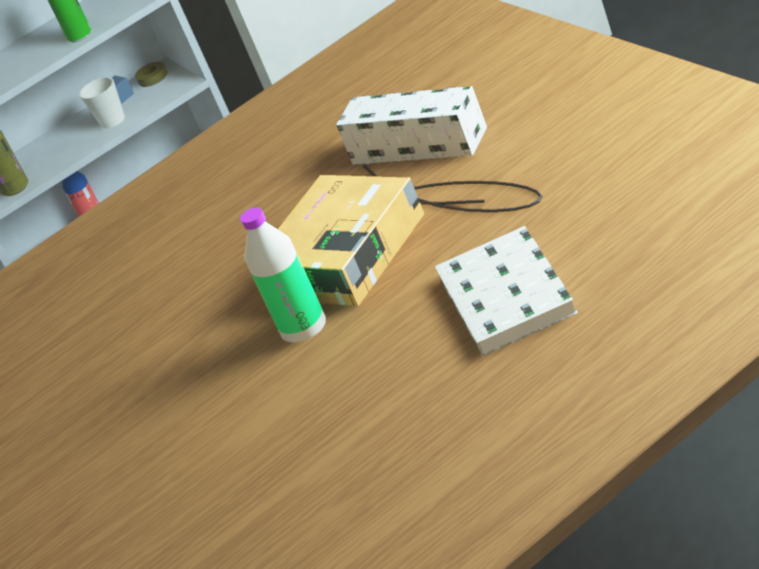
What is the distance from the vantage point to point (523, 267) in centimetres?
240.5

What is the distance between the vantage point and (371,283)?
252.3cm

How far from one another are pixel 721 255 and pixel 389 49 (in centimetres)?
89.8

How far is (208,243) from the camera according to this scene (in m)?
2.757

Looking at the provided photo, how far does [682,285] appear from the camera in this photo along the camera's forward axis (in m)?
2.303

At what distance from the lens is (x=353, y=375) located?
2386 mm

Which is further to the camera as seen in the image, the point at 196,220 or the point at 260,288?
the point at 196,220

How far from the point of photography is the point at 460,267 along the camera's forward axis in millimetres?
2452

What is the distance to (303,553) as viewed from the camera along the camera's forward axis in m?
2.152

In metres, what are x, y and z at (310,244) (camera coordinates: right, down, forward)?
(-0.094, -0.055, 2.538)

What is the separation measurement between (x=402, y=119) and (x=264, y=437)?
0.591 meters

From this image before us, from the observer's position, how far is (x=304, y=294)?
2.452 meters

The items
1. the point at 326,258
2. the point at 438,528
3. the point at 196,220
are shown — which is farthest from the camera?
the point at 196,220

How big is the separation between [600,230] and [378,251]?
306 millimetres

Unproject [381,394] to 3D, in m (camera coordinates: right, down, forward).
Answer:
(0.003, 0.138, 2.335)

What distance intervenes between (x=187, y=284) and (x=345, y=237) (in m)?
0.293

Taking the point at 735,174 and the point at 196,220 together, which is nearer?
the point at 735,174
